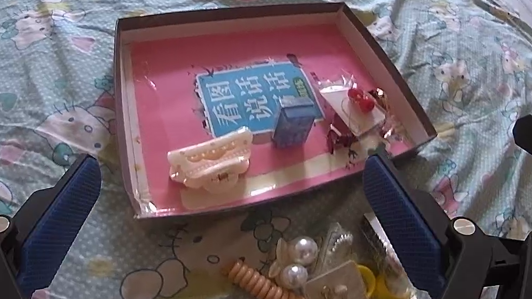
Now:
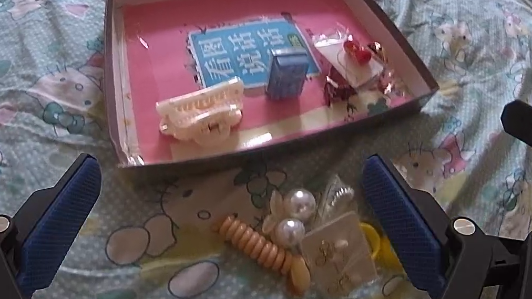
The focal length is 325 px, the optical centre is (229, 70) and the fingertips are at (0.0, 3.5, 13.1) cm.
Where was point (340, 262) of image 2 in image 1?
out of view
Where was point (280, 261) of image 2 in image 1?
out of view
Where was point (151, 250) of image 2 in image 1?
[164, 292]
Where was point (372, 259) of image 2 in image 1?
[368, 298]
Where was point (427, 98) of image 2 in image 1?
[425, 144]
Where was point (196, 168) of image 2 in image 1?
[206, 217]
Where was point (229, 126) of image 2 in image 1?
[237, 175]
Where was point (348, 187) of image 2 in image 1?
[347, 233]
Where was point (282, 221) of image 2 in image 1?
[286, 267]
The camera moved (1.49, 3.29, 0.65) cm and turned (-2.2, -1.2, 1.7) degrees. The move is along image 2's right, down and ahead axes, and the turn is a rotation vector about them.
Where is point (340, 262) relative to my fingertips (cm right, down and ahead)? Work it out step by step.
Match in image 1: out of view, so can't triangulate
Estimated depth ≈ 17.8 cm
Right of the camera ≈ 7.3 cm
Down from the camera ≈ 12.7 cm
Offset = (right, down, depth) - fingertips = (7.3, 12.7, 17.8) - (0.0, 3.5, 13.1) = (7.3, 9.2, 4.7) cm
Would the fingertips close on that exact spot? no
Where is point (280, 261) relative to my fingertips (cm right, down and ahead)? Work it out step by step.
Match in image 1: out of view, so can't triangulate
Estimated depth ≈ 19.1 cm
Right of the camera ≈ 3.5 cm
Down from the camera ≈ 13.1 cm
Offset = (right, down, depth) - fingertips = (3.5, 13.1, 19.1) - (0.0, 3.5, 13.1) = (3.5, 9.6, 6.0) cm
Would the fingertips close on that exact spot? no
